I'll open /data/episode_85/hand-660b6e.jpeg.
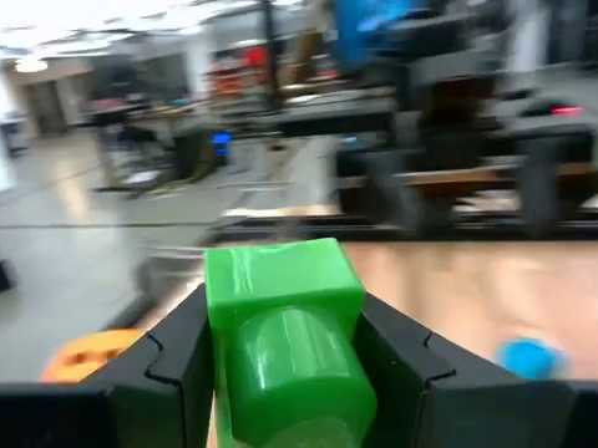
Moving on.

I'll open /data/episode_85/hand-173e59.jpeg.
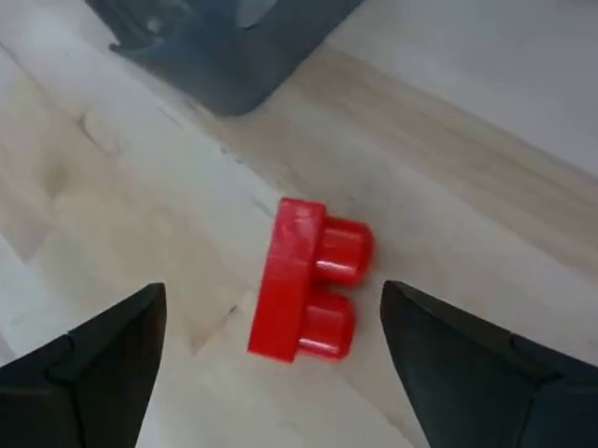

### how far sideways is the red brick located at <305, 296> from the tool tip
Right: 15mm

